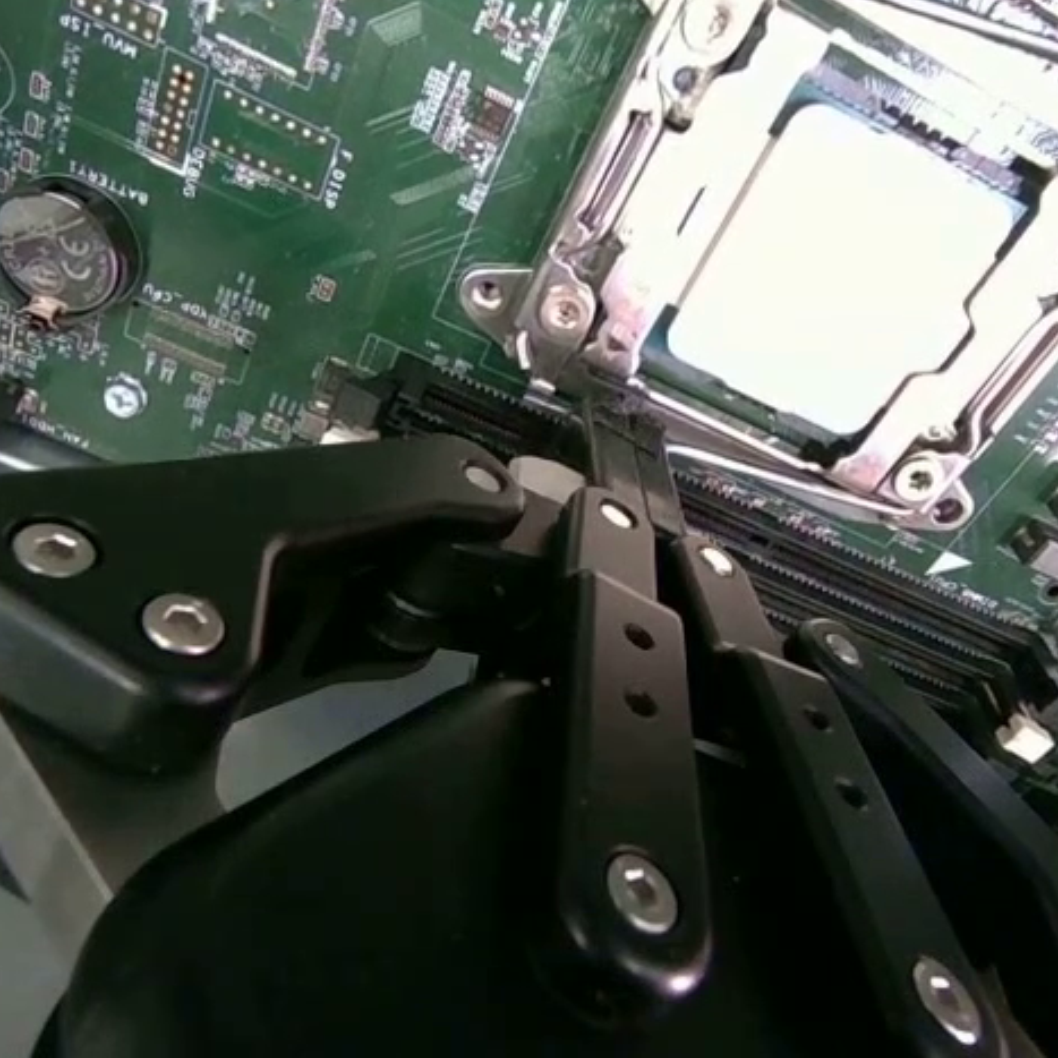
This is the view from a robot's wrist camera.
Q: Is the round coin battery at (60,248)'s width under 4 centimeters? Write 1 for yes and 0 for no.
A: 1
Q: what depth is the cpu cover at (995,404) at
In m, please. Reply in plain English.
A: Looking through the camera, the cpu cover at (995,404) is about 0.151 meters away.
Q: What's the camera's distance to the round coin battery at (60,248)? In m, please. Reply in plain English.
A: The round coin battery at (60,248) has a depth from the camera of 0.144 meters.
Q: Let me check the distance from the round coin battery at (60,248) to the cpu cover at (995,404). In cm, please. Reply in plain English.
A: The Euclidean distance from the round coin battery at (60,248) to the cpu cover at (995,404) measures 15.7 centimeters.
